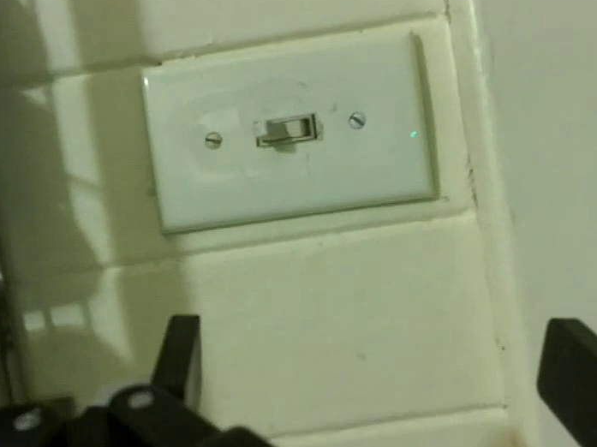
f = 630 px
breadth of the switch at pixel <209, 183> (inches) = 3
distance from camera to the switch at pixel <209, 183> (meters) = 0.26
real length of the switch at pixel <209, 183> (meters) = 0.12
